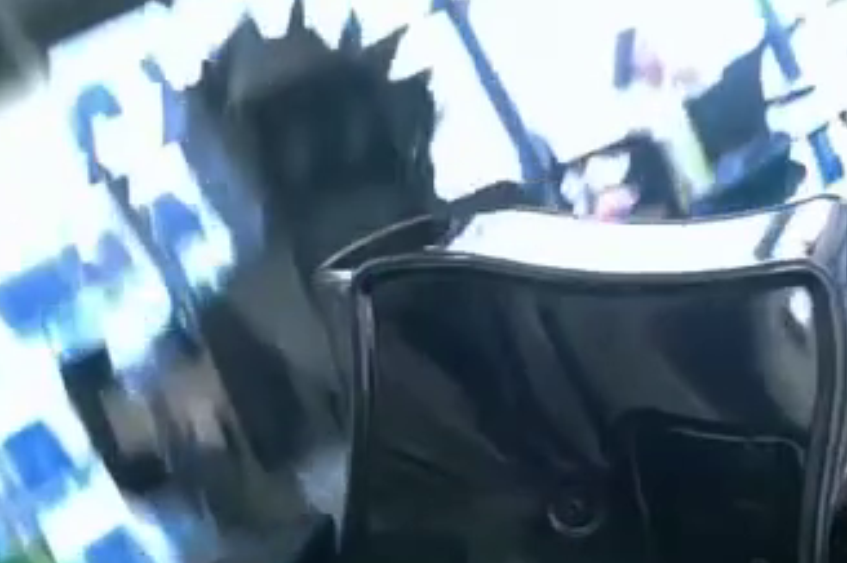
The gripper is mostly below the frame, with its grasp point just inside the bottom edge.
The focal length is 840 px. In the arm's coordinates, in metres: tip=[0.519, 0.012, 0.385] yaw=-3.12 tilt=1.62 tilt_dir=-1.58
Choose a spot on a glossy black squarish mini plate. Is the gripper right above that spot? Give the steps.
Glossy black squarish mini plate: pixel (592, 476)
Spot straight below the gripper: (615, 544)
Offset right in the image ~ 0.004 m
Offset up in the image ~ -0.010 m (measured parallel to the ground, though from here the point appears above the landing spot)
Image right, in the arm's axes = (cos(yaw), sin(yaw)) = (cos(-3.12), sin(-3.12)) = (-1.000, -0.022)
Image up, in the arm's axes = (-sin(yaw), cos(yaw)) = (0.022, -1.000)
Move = offset right * image right + offset up * image up = 0.004 * (-1.000, -0.022) + (-0.010) * (0.022, -1.000) = (-0.004, 0.010) m
Goal = tip + move = (0.519, 0.012) + (-0.004, 0.010) = (0.515, 0.022) m
Distance to move = sqrt((-0.004)**2 + 0.010**2) = 0.011 m
Lined up (within 0.02 m)? 0.011 < 0.02, so yes
